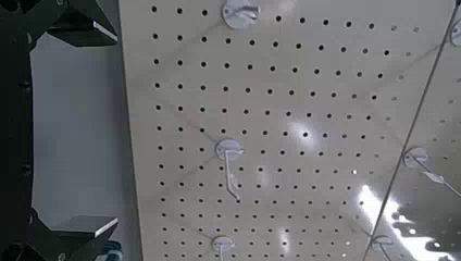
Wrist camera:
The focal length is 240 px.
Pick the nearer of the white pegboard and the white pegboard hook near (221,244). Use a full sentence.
Looking at the white pegboard and the white pegboard hook near (221,244), what sits nearer the lens is the white pegboard.

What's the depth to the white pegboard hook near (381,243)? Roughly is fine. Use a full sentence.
The white pegboard hook near (381,243) lies at roughly 42 cm from the camera.

